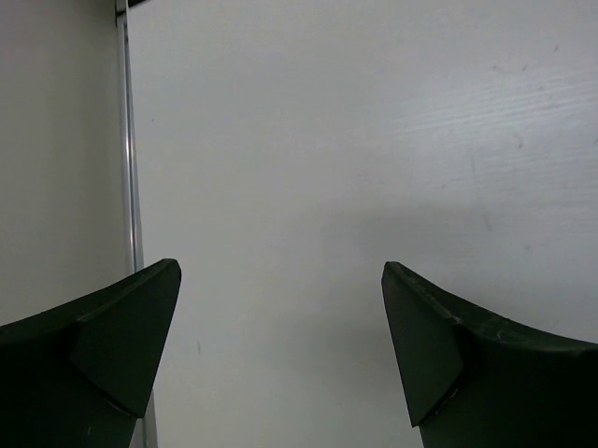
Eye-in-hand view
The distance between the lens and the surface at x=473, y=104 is 28.0 centimetres.
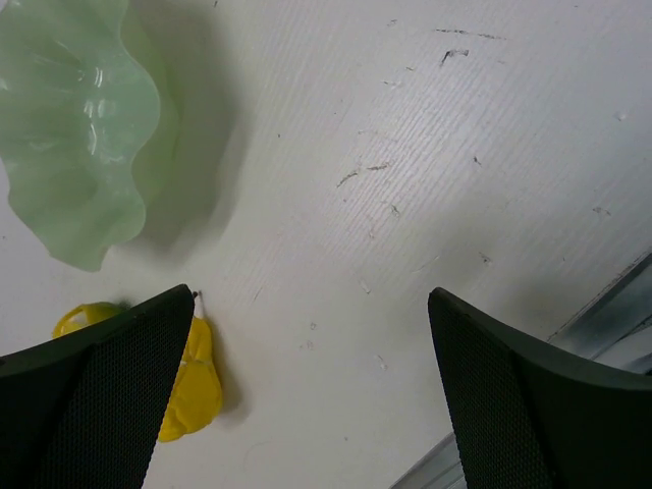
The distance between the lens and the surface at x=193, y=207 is 31.8 centimetres.
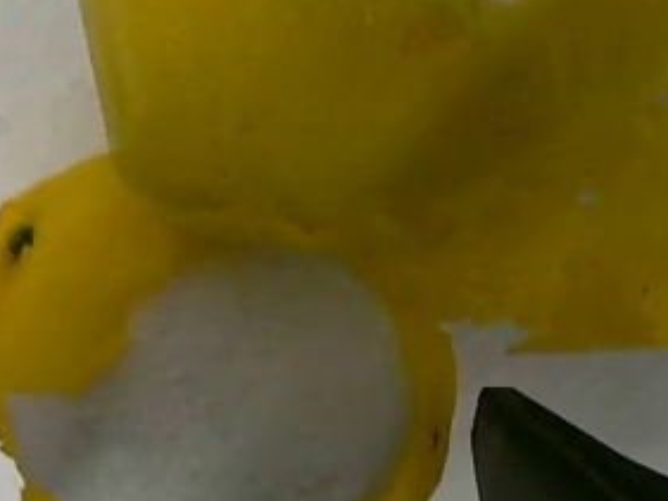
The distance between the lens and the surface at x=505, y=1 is 8.7 centimetres.
